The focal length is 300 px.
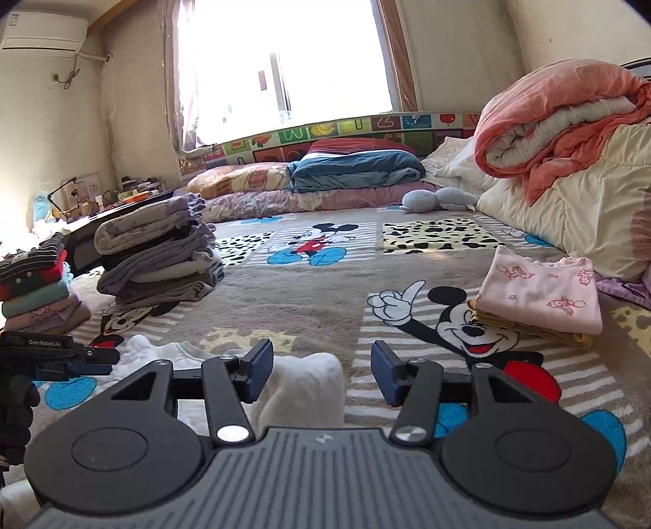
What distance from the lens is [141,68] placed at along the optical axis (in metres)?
1.557

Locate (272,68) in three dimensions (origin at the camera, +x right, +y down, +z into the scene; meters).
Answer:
(-0.305, -1.280, 1.544)

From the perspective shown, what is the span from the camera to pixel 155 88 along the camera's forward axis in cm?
161.1

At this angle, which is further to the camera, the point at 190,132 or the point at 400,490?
the point at 190,132

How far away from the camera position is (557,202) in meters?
0.486

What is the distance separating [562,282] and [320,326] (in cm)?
34.2

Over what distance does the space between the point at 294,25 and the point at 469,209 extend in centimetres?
159.1

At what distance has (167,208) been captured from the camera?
545 mm

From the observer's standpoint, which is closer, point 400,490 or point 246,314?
point 400,490

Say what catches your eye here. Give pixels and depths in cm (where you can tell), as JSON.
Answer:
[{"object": "bright window", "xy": [285, 61]}, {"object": "folded blue blanket", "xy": [354, 169], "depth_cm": 119.8}]

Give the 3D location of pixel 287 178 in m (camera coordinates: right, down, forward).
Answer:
(-0.155, -0.437, 1.328)

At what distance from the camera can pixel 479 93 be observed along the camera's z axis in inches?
51.52

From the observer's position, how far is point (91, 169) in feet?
5.598

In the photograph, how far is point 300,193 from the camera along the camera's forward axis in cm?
125.9

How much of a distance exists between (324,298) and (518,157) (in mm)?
601

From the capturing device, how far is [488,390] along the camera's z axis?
0.226ft

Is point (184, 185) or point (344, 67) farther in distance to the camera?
point (184, 185)

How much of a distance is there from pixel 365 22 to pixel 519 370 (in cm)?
197.1
